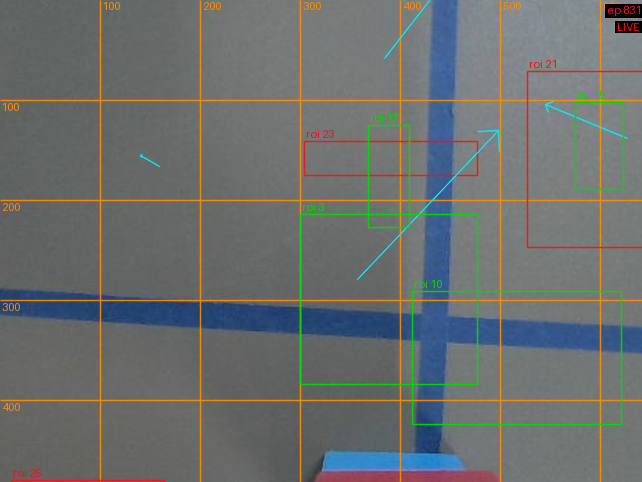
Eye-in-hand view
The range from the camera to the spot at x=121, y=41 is 25 centimetres.
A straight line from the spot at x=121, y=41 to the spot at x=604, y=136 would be 19 centimetres long.
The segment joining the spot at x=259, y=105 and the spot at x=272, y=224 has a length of 5 centimetres.
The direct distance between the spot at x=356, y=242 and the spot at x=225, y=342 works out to 6 centimetres.
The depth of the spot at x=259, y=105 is 25 centimetres.
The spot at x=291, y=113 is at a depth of 24 centimetres.
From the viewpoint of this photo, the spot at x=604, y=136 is 24 centimetres away.
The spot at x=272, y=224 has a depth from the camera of 24 centimetres.
